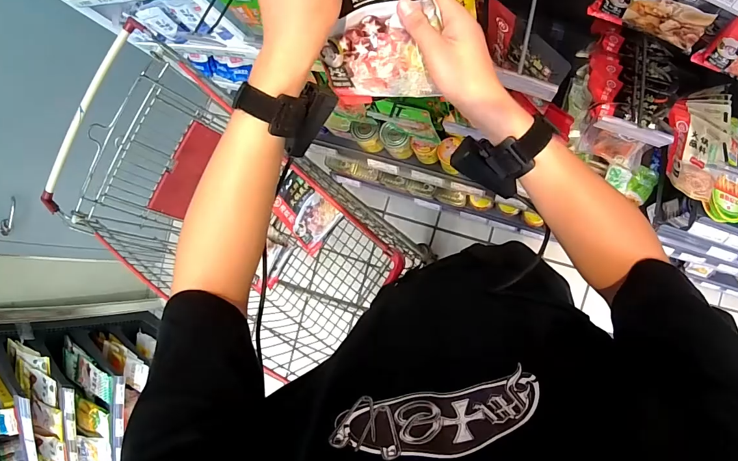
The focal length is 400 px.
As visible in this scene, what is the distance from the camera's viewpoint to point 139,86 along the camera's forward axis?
2.498ft

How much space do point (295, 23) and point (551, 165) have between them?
24.2 cm

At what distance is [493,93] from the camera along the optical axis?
31.3 cm

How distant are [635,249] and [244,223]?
0.343 meters

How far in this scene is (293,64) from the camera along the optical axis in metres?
0.298

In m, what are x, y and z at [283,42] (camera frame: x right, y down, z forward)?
(-0.071, -0.146, 0.289)

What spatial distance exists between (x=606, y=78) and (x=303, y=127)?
41.0 centimetres

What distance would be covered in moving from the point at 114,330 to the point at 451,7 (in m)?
1.856

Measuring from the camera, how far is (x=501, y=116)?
0.313m

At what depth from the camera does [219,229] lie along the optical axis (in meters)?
0.323

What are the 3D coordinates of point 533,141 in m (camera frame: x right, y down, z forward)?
(0.139, -0.075, 0.315)

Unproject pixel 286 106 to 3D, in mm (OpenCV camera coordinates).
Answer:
(-69, -100, 314)

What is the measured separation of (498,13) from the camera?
524 mm

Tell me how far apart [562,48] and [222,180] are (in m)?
0.772

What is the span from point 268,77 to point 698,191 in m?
0.672

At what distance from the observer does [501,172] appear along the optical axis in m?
0.354

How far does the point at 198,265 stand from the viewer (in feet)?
1.067

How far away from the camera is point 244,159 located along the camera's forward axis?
318mm
